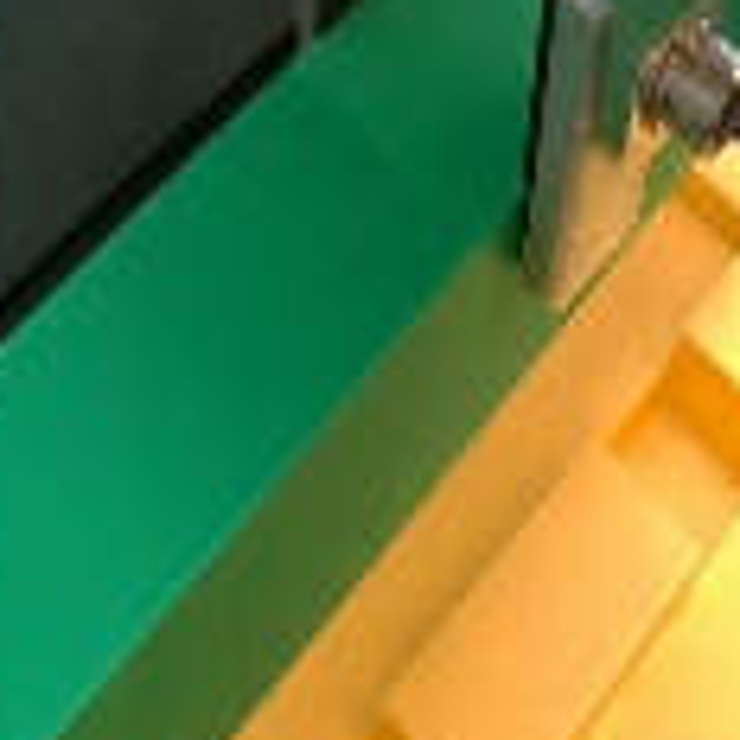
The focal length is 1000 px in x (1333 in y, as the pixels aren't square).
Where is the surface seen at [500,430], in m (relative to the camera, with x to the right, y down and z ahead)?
(0.033, 0.011, 0.254)

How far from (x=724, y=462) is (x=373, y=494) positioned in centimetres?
15.3

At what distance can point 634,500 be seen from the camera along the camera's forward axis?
23.3cm

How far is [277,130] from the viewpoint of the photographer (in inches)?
5.42

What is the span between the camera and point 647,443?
0.264 metres

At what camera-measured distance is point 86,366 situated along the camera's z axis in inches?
4.91

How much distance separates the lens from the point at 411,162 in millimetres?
134

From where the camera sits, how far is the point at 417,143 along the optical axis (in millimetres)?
136

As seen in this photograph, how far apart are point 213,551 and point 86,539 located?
0.049 ft

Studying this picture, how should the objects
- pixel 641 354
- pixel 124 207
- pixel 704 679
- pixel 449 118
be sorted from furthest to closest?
pixel 124 207 → pixel 641 354 → pixel 704 679 → pixel 449 118

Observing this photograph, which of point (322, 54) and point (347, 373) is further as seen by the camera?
point (322, 54)

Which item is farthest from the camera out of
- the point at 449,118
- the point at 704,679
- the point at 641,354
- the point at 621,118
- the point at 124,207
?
the point at 124,207

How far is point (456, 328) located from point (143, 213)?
4.3 centimetres

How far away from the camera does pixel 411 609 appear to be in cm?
23.8

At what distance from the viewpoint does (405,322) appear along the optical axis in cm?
12.4

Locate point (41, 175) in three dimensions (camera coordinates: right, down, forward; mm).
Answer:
(-109, -49, 333)

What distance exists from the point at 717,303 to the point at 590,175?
0.148 metres

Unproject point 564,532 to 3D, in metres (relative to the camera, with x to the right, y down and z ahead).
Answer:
(0.045, 0.028, 0.232)

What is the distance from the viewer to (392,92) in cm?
14.0

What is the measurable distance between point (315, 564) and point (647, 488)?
0.148 metres

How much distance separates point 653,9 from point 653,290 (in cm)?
17.1

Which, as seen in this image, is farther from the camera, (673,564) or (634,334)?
(634,334)

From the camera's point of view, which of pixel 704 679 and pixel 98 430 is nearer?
pixel 98 430
